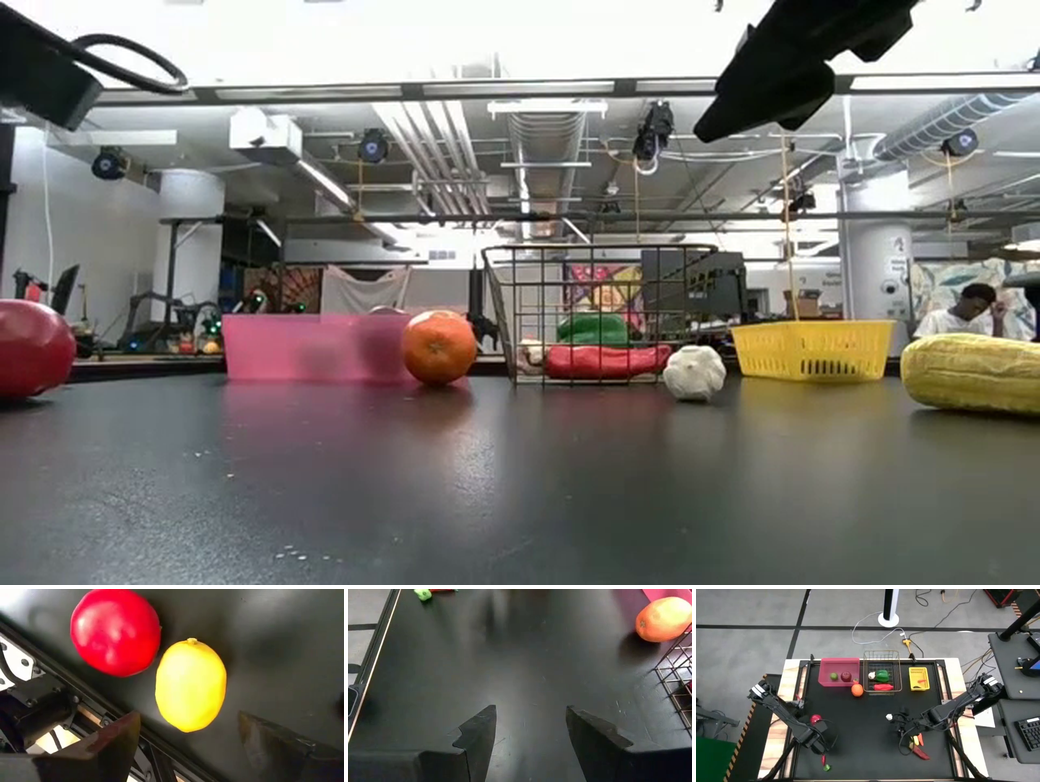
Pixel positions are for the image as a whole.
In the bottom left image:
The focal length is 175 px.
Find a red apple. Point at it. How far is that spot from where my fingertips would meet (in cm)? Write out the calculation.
Where the fingertips would meet: pixel (189, 717), depth ≈ 11.0 cm
Red apple: pixel (116, 632), depth ≈ 11.9 cm
Forward = object depth − fingertip depth = 11.9 − 11.0 = 0.9 cm
Right of the fingertips ≈ -5.0 cm
Down from the fingertips ≈ -5.7 cm
Total distance = √(forward² + right² + down²) = √(0.9² + (-5.0)² + (-5.7)²) = 7.6 cm
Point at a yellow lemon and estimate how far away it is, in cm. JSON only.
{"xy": [190, 685], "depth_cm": 12.3}
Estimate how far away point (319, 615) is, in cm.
13.0
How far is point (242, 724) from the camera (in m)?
0.098
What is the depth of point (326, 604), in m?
0.127
